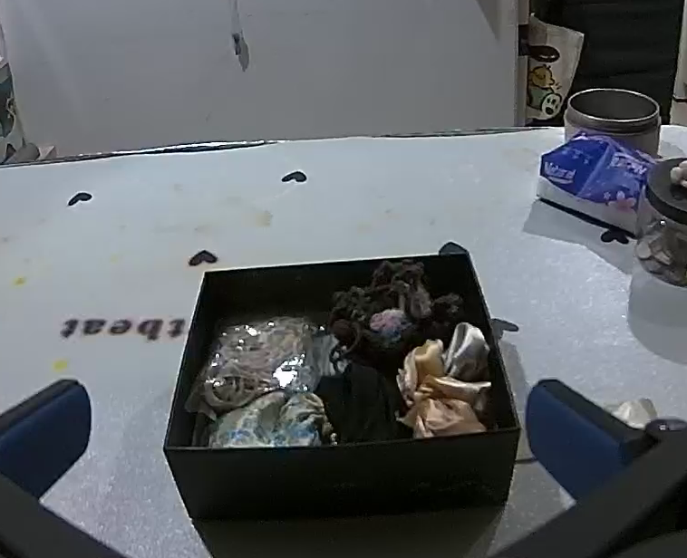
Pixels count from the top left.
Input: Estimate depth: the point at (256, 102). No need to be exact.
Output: approximately 5 feet
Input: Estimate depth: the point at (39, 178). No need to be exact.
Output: approximately 3 feet
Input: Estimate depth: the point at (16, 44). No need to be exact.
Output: approximately 4 feet
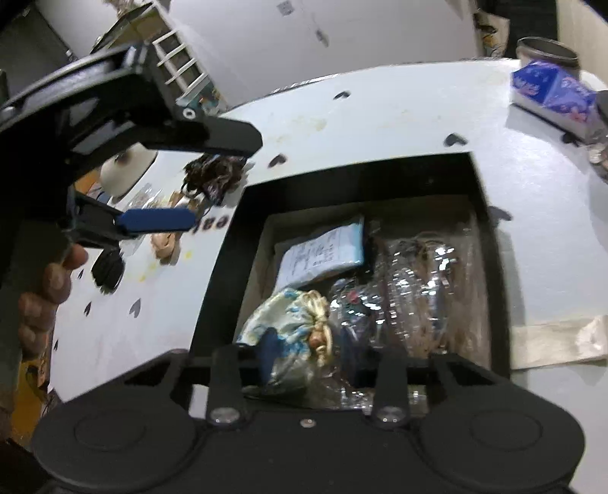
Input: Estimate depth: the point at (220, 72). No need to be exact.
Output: approximately 3 feet
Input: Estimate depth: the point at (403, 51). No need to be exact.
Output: approximately 3 feet
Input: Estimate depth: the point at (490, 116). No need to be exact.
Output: approximately 1 foot
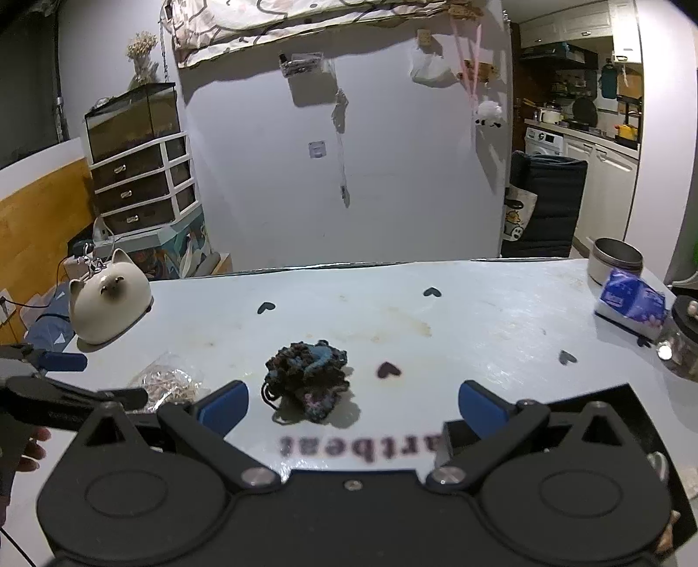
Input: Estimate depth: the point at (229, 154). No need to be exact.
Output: approximately 3 feet
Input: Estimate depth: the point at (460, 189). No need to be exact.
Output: approximately 4 feet
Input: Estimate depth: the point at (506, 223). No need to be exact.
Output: approximately 4 feet
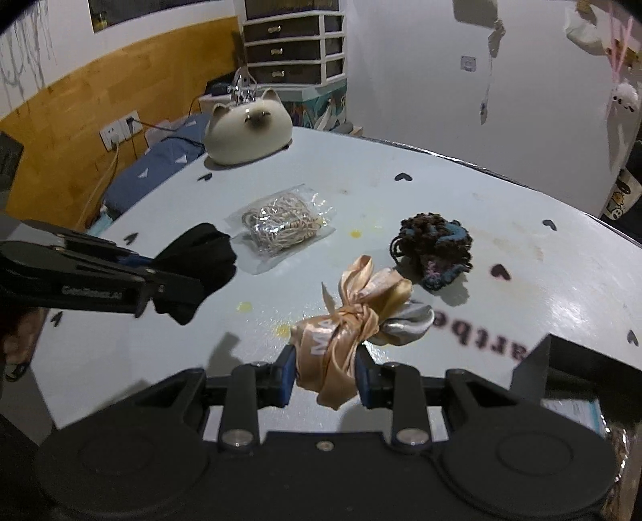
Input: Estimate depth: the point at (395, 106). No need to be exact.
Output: approximately 3 feet
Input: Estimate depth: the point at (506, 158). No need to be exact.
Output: approximately 3 feet
